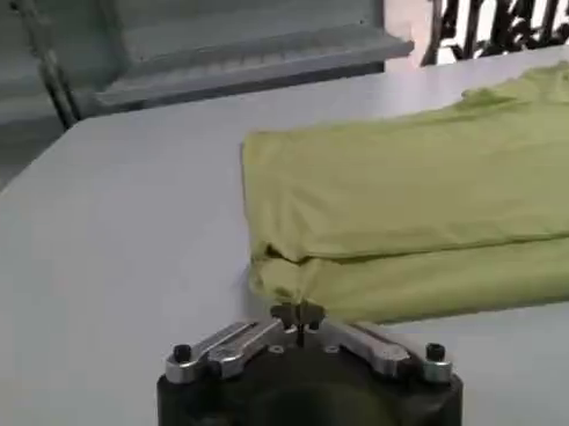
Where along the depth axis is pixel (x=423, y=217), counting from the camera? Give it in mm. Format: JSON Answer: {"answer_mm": 289}
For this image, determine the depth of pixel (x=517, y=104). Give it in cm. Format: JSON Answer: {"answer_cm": 44.7}
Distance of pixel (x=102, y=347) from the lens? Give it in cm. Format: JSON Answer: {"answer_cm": 22.4}
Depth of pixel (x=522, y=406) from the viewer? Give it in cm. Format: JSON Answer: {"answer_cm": 17.0}
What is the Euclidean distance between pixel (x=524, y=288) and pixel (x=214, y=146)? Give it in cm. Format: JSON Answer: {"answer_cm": 35.3}
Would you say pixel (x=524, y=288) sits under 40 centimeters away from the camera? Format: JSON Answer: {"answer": true}
